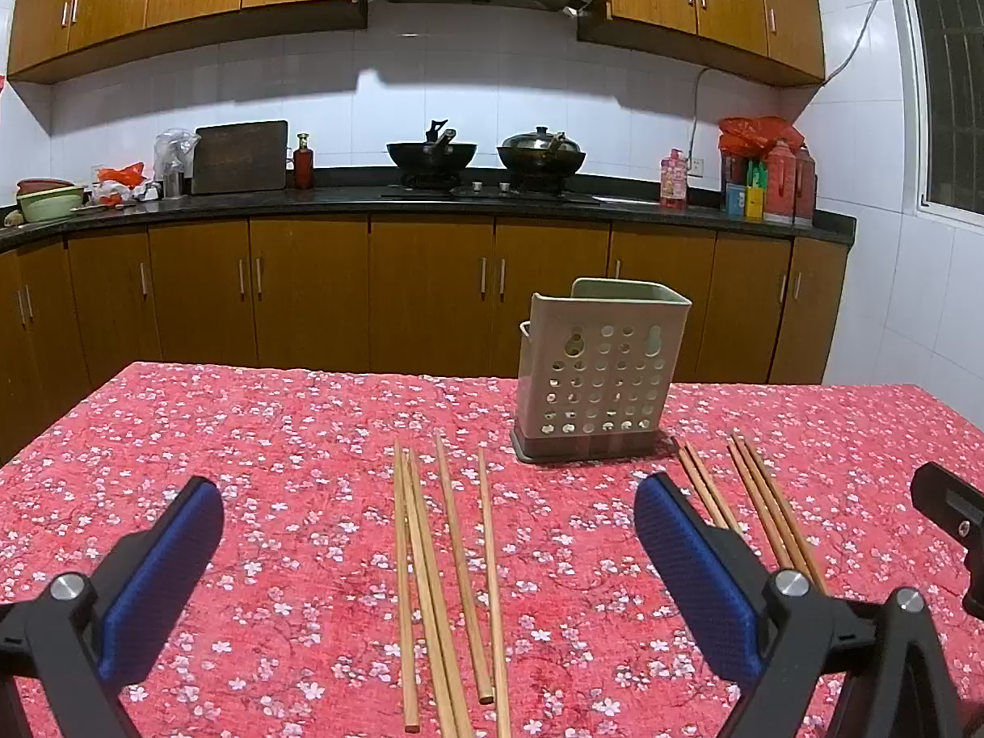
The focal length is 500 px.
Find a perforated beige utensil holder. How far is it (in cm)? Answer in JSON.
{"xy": [596, 361], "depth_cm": 37.4}
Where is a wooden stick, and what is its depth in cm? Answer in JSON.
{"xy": [448, 496], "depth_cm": 35.2}
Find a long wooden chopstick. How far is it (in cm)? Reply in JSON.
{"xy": [399, 478], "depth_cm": 37.8}
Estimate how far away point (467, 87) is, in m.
1.843
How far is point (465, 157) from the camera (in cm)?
162.6
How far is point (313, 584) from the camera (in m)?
0.267
